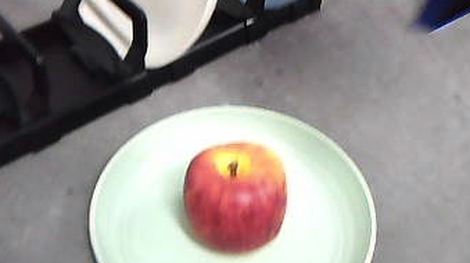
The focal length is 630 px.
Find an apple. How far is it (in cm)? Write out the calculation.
Location: (236, 180)
Edges: (230, 142), (240, 251)
Span in pixels = √((240 − 230)² + (251 − 142)²) = 109 px
Actual span ≈ 7.3 cm
Distance = focal length × actual span / span in pixels = 630 × 7.3 / 109 = 42.2 cm
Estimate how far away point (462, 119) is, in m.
0.554
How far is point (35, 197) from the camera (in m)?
0.463
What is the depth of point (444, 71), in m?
0.591
